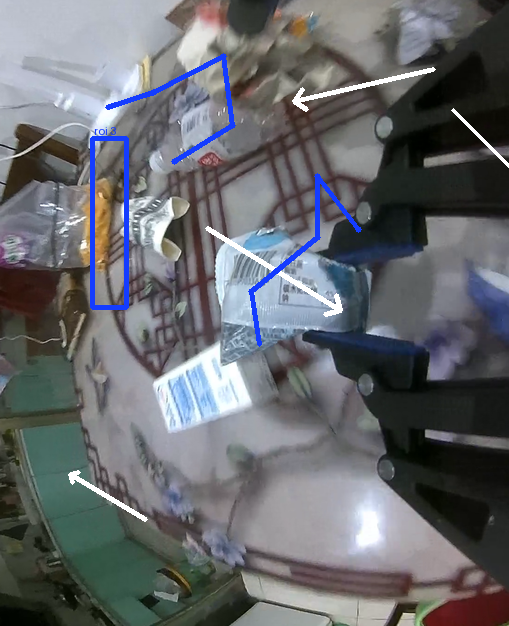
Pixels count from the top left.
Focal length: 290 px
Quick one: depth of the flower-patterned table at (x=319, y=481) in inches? 7.5 in
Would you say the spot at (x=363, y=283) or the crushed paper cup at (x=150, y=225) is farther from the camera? the crushed paper cup at (x=150, y=225)
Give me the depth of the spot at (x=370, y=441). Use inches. 6.7 in
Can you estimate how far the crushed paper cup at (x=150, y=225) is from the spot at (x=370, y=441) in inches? 10.3 in
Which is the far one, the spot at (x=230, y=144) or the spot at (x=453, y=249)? the spot at (x=230, y=144)
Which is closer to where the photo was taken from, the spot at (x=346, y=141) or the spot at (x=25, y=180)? the spot at (x=346, y=141)
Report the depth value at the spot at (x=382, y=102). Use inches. 6.3 in
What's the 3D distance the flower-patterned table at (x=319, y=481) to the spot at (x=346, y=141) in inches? 10.2 in
